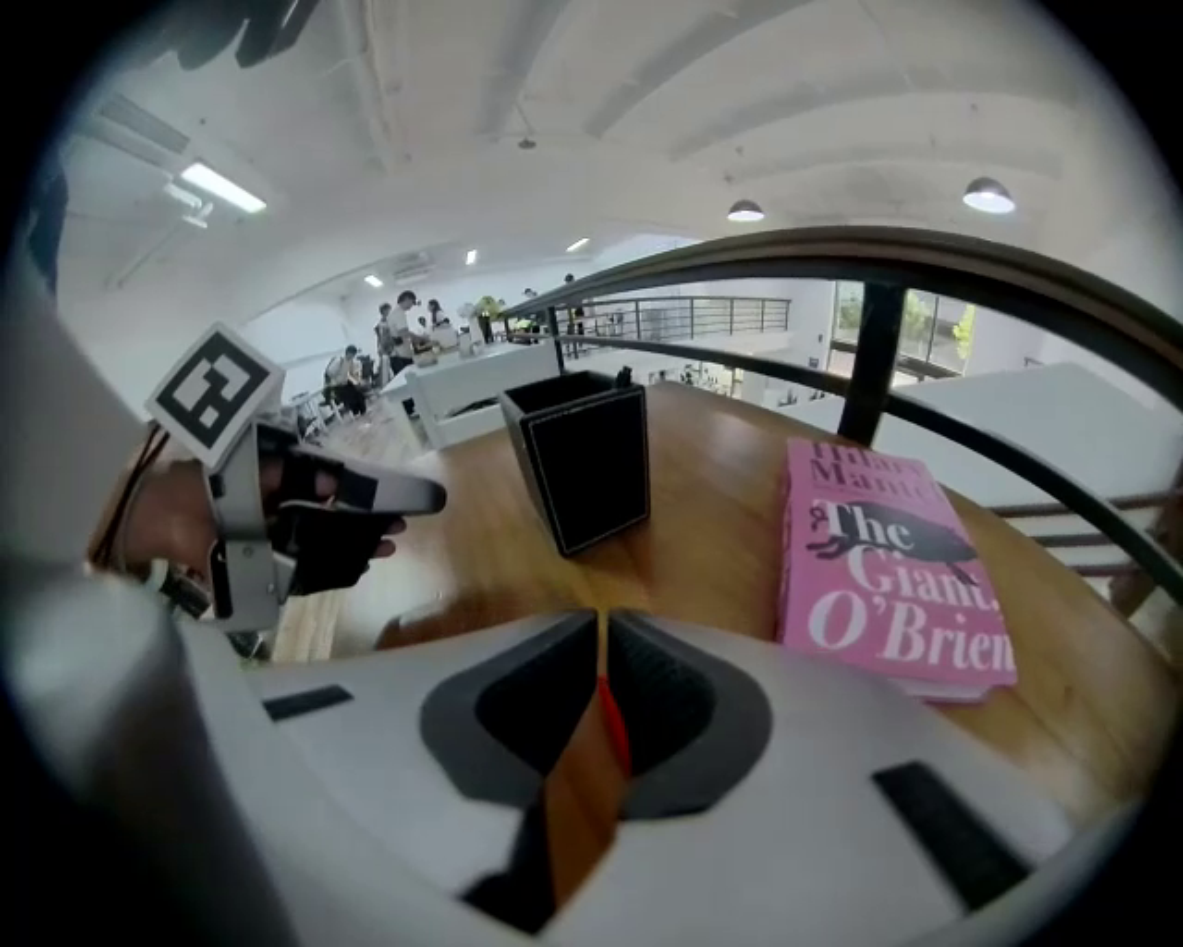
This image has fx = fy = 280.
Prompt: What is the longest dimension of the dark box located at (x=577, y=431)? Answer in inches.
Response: 5.6 in or so.

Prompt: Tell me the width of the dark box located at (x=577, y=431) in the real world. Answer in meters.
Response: Approximately 0.088 m.

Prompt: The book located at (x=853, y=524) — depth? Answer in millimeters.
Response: I'd say 157 mm.

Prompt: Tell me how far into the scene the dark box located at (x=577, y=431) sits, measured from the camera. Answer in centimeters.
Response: Roughly 17.1 cm from the viewpoint.

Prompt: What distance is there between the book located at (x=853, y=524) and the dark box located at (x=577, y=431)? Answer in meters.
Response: Estimated: 0.205 m.

